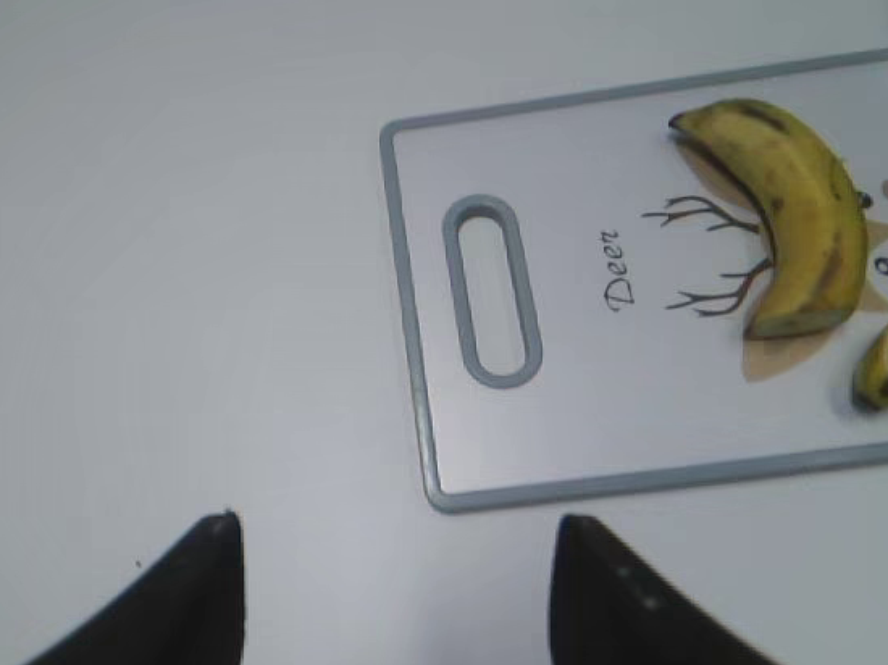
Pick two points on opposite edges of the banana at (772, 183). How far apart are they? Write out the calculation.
Physical size ≈ 11.9 cm
Opposite edges: (742, 99), (825, 328)
Size in pixels = √((825 − 742)² + (328 − 99)²) = 244 px
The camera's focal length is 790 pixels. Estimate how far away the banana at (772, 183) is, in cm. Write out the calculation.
Distance from the camera = focal length × physical size ÷ size in pixels = 790 × 11.9 ÷ 244 = 38.5 cm
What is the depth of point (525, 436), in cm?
37.7
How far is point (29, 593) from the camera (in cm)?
38.2
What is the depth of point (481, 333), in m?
0.398
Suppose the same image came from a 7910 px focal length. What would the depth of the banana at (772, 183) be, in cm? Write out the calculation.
Distance from the camera = focal length × physical size ÷ size in pixels = 7910 × 11.9 ÷ 244 = 385.8 cm
